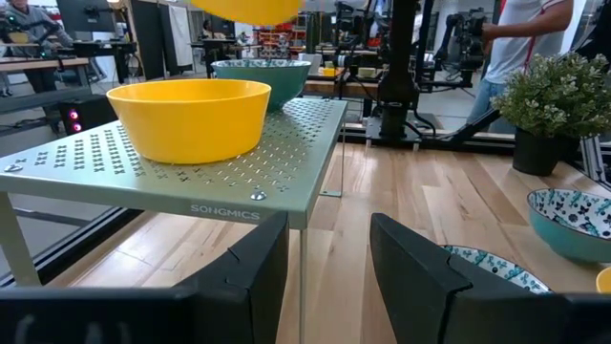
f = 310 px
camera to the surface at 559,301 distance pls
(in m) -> approx. 0.037 m
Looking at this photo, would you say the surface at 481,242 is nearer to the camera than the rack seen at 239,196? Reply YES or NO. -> NO
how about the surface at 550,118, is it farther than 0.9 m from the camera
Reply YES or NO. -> NO
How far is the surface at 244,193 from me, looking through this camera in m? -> approx. 0.184 m
